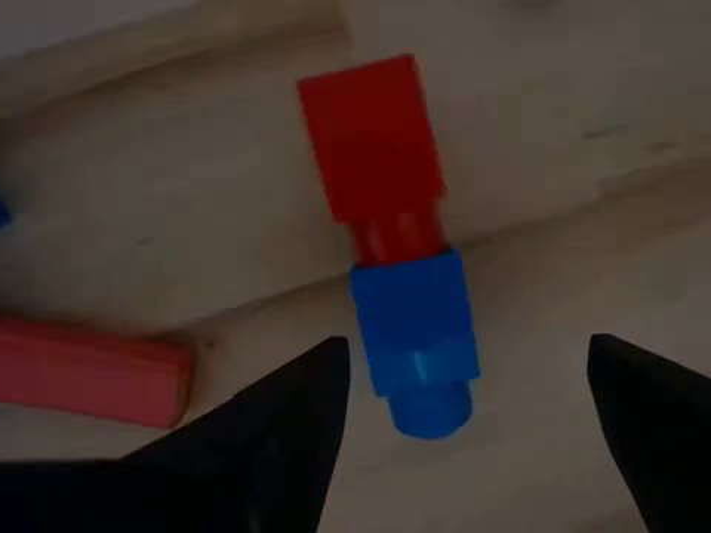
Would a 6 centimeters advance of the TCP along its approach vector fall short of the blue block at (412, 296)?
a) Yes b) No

b

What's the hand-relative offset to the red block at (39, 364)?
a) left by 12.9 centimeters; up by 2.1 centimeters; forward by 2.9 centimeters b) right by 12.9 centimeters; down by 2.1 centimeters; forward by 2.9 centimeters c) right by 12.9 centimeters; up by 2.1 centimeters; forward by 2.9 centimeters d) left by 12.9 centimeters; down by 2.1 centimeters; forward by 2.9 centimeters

d

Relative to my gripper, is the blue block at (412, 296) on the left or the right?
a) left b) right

a

